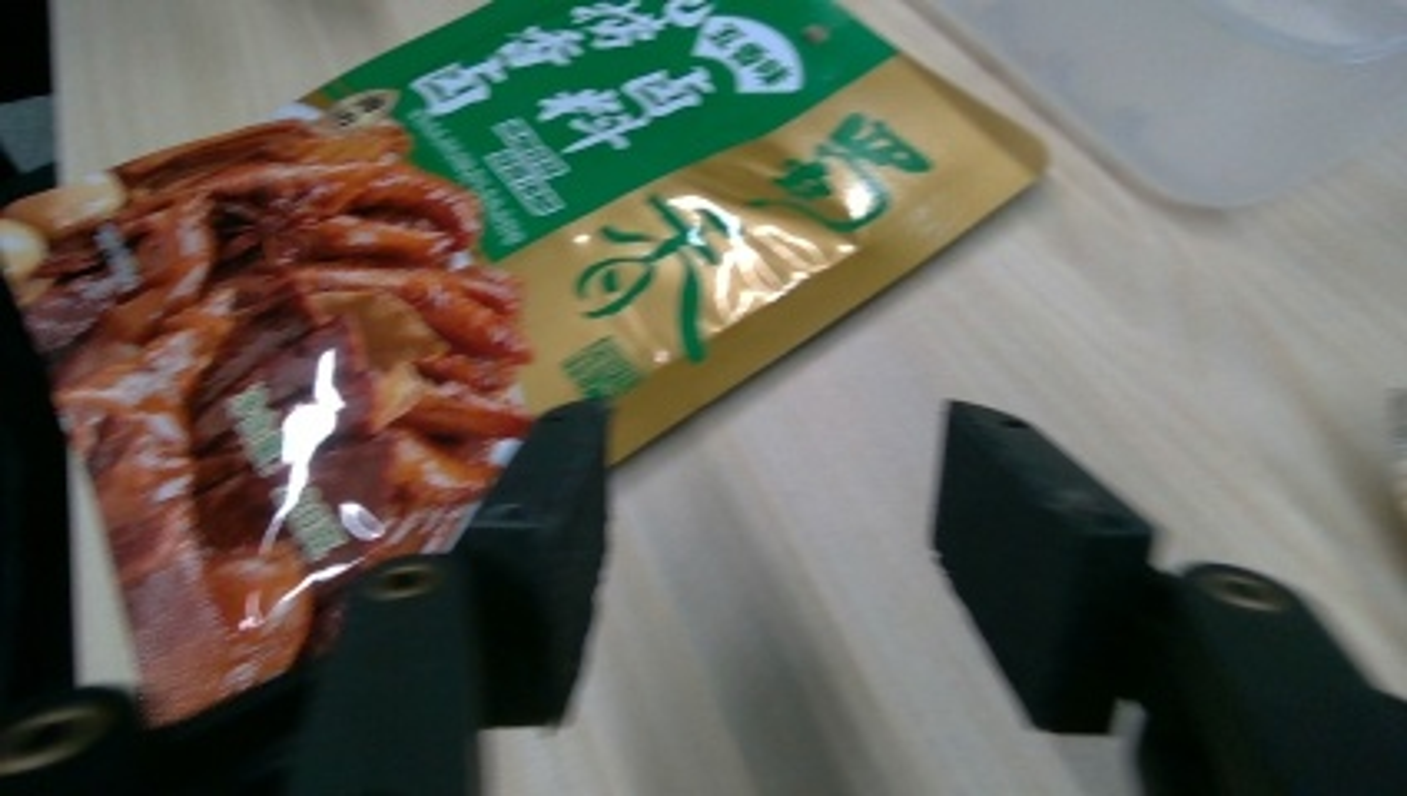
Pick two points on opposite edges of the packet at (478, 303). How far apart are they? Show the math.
True size ≈ 22.9 cm
Edges: (87, 465), (970, 100)
Apparent size = √((970 - 87)² + (465 - 100)²) = 955 px
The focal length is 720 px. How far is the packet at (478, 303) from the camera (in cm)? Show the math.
Distance = focal length × true size / apparent size = 720 × 22.9 / 955 = 17.3 cm
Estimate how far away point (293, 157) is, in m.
0.189
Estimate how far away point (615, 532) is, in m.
0.148
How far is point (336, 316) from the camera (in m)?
0.161
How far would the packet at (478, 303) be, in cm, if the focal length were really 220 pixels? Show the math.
Distance = focal length × true size / apparent size = 220 × 22.9 / 955 = 5.3 cm
